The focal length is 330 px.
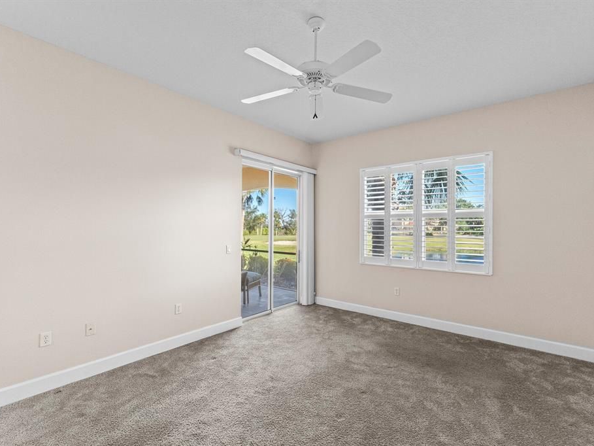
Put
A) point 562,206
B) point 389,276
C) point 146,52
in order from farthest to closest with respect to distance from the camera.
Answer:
point 389,276, point 562,206, point 146,52

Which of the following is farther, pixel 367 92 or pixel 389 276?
pixel 389 276

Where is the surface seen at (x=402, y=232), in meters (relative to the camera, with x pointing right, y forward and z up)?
(1.46, 4.49, -0.13)

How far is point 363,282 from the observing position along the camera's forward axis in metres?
4.89

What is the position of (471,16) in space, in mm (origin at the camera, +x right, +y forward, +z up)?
(1185, 2181, 1404)

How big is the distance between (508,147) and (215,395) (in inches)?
153

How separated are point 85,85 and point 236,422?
117 inches

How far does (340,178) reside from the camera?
5214mm

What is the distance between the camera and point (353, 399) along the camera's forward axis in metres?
2.48

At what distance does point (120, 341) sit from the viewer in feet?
10.2

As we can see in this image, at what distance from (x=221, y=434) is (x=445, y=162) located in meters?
3.77

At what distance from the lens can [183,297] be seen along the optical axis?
3657 mm

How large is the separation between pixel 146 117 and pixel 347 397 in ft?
10.4

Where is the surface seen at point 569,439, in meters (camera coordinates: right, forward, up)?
(1.71, 2.00, -1.35)

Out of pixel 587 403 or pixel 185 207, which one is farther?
pixel 185 207

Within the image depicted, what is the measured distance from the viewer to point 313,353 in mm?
3372

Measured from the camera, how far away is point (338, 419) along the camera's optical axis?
87.8 inches

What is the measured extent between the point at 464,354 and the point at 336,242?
2443 mm

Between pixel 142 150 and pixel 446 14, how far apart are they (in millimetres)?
2856

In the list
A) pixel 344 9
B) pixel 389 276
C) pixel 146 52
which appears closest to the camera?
pixel 344 9

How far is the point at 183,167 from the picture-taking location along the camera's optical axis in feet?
12.0

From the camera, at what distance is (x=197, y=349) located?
11.4 feet

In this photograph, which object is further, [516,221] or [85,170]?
[516,221]
